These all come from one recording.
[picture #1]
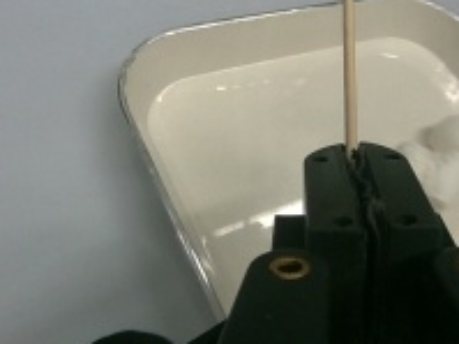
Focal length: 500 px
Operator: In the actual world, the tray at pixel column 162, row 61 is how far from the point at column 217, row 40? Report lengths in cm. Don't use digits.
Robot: two centimetres
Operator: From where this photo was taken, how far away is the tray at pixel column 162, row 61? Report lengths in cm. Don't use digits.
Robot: seventeen centimetres
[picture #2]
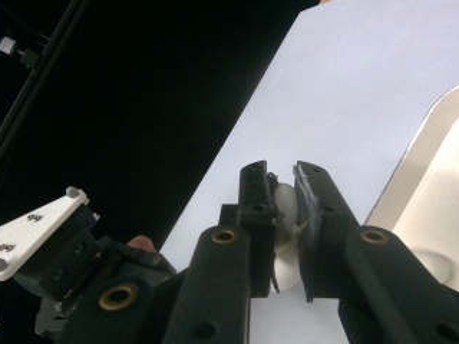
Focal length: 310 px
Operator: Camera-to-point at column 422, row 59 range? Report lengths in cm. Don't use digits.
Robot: twenty-four centimetres
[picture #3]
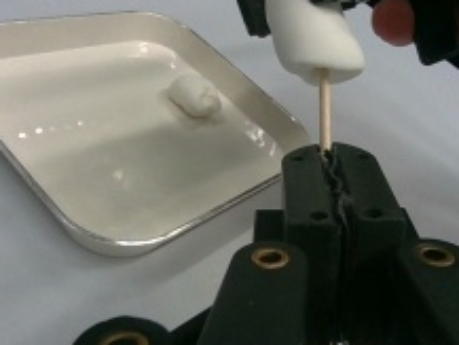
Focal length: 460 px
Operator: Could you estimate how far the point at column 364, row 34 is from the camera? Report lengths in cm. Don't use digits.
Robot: forty-seven centimetres
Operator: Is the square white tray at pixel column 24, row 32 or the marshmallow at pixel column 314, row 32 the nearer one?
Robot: the marshmallow
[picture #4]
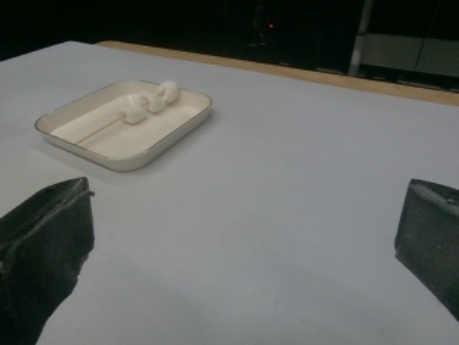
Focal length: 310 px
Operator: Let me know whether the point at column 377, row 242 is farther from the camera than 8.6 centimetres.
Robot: yes
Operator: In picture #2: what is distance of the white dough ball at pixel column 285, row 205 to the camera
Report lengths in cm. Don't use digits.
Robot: ten centimetres
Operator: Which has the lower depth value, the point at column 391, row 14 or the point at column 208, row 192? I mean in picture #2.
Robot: the point at column 391, row 14
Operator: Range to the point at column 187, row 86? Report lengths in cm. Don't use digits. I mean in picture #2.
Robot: one hundred one centimetres
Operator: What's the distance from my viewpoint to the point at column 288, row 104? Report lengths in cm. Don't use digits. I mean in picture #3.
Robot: thirty-two centimetres
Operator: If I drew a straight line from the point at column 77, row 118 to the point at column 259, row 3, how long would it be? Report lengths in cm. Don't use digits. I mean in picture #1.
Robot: ten centimetres
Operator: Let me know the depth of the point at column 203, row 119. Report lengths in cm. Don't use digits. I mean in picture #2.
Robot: one hundred five centimetres
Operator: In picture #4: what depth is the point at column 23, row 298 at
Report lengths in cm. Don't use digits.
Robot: six centimetres
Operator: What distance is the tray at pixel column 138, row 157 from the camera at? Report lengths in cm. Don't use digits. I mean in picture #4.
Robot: twenty-six centimetres
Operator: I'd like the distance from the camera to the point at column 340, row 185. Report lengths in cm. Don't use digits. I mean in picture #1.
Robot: nine centimetres
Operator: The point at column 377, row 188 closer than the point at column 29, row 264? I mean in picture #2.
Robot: no
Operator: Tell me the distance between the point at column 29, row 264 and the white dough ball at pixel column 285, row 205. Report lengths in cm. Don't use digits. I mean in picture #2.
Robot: sixteen centimetres
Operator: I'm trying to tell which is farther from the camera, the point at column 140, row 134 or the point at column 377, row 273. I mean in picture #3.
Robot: the point at column 140, row 134
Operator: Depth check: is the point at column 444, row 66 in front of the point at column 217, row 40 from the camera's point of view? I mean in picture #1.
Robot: no
